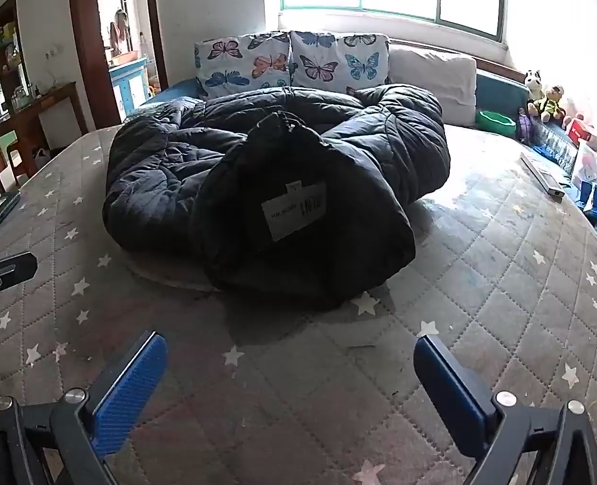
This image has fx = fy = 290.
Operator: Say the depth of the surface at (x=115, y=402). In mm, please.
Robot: Somewhere near 64 mm.
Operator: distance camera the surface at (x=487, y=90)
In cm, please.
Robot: The depth is 153.6 cm.
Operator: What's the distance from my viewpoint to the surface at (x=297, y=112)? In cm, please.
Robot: Looks like 39.9 cm.
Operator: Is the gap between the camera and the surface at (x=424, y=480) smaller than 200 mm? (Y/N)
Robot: Y.
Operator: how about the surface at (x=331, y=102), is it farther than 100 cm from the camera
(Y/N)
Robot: N.
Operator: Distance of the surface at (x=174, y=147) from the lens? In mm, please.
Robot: 311 mm, roughly.
